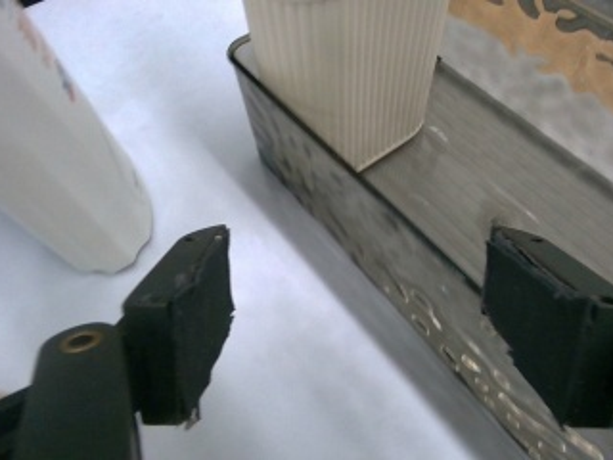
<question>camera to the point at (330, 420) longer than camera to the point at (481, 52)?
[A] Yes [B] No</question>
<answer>B</answer>
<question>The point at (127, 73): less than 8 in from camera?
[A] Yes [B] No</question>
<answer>B</answer>
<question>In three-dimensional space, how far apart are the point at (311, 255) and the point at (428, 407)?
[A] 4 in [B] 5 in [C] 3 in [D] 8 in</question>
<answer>A</answer>
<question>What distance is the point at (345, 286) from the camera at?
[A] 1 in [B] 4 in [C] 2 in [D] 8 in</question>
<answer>D</answer>
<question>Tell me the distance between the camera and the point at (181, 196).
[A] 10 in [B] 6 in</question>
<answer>A</answer>
